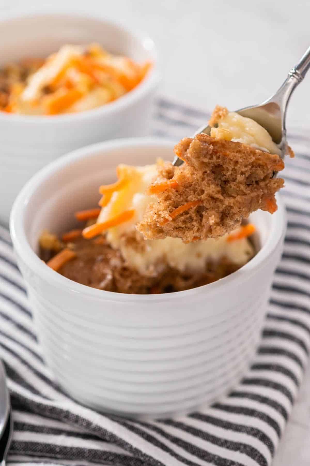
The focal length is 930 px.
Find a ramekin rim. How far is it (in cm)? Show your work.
Position in the image: (110, 295)
Edge pixels: (11, 213), (268, 256)
Apparent size = √((268 − 11)² + (256 − 213)²) = 261 px
Actual size ≈ 8.9 cm
Depth = focal length × actual size / apparent size = 930 × 8.9 / 261 = 31.7 cm
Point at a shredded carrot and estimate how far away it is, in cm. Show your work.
Position in the image: (108, 224)
Edge pixels: (83, 235), (134, 212)
Apparent size = √((134 − 83)² + (235 − 212)²) = 56 px
Actual size ≈ 2.0 cm
Depth = focal length × actual size / apparent size = 930 × 2.0 / 56 = 33.2 cm
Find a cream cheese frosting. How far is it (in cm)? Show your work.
Position in the image: (165, 245)
Edge pixels: (108, 202), (240, 265)
Apparent size = √((240 − 108)² + (265 − 202)²) = 146 px
Actual size ≈ 5.2 cm
Depth = focal length × actual size / apparent size = 930 × 5.2 / 146 = 33.1 cm
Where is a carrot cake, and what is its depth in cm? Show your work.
Position in the image: (215, 181)
Edge pixels: (145, 237), (270, 136)
Apparent size = √((270 − 145)² + (237 − 136)²) = 161 px
Actual size ≈ 5.0 cm
Depth = focal length × actual size / apparent size = 930 × 5.0 / 161 = 28.9 cm
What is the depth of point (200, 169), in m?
0.285
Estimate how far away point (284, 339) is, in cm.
35.2
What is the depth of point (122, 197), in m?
0.327
